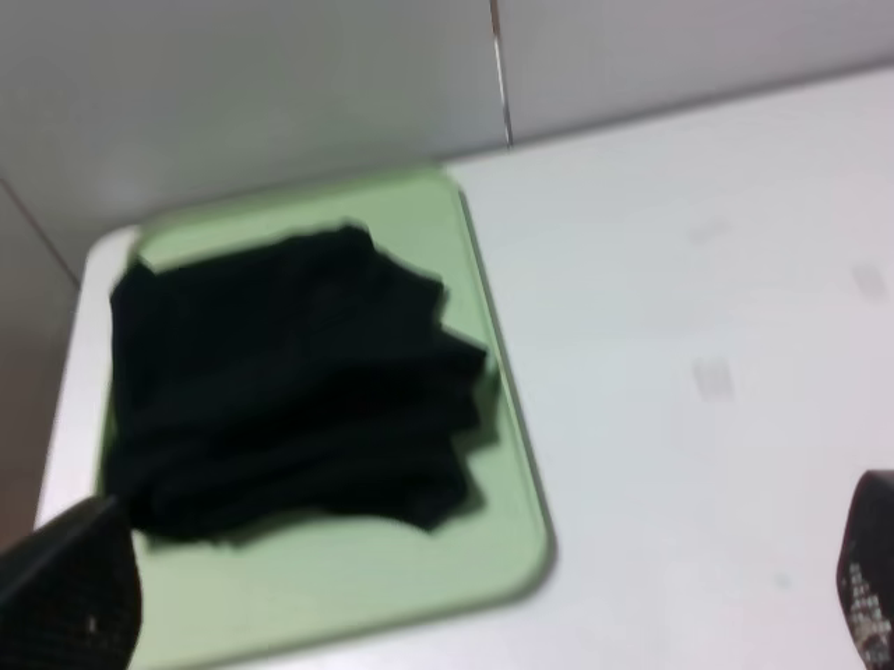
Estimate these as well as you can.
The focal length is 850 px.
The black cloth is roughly twenty-two centimetres across.
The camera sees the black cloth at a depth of forty-four centimetres.
